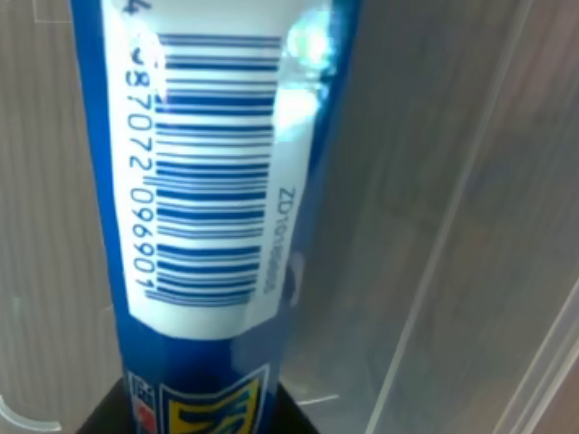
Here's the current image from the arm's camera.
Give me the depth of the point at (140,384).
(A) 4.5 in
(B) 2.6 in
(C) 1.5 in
(B) 2.6 in
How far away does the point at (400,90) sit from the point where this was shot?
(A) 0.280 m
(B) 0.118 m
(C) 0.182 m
(C) 0.182 m
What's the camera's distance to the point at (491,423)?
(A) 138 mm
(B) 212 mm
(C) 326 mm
(C) 326 mm
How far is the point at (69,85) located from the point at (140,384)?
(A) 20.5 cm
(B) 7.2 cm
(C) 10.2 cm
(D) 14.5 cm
(C) 10.2 cm
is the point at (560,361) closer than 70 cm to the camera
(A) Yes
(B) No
(A) Yes
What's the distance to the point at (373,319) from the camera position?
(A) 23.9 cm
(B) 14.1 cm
(A) 23.9 cm
